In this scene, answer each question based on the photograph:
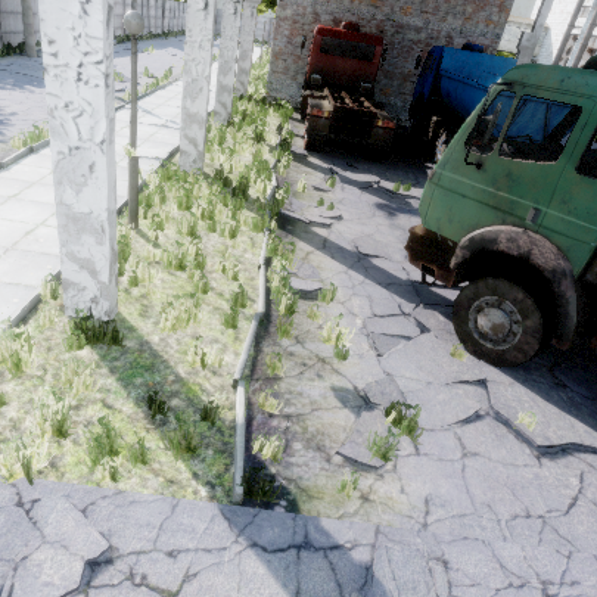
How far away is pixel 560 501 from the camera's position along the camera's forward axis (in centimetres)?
490

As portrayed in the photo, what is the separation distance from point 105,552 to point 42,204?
290 inches

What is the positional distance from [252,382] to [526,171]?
4.10 metres

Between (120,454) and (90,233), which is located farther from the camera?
(90,233)

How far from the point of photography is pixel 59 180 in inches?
200

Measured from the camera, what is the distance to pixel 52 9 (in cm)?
429

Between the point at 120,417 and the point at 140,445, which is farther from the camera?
the point at 120,417

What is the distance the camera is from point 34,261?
6964 millimetres

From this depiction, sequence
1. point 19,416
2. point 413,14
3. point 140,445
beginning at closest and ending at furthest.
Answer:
point 140,445, point 19,416, point 413,14

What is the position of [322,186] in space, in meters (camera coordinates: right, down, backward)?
(0.59, -3.01, -12.74)

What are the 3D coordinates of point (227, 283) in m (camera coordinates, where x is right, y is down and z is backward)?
(-1.15, -0.23, -7.45)

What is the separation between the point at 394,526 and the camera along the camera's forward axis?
426cm

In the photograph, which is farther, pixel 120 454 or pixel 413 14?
pixel 413 14

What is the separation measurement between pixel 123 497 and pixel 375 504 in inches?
89.5

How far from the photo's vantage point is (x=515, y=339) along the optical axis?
6.43 meters

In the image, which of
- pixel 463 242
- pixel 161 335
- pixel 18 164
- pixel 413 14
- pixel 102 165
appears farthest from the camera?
pixel 413 14

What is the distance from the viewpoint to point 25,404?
181 inches

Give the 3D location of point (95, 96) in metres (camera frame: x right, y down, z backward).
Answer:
(-2.08, -2.05, -4.67)

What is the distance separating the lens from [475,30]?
74.5ft

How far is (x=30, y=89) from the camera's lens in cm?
1757

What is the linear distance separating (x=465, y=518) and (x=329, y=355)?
98.0 inches

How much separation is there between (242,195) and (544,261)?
6815 millimetres

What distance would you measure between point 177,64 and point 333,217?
91.0 feet
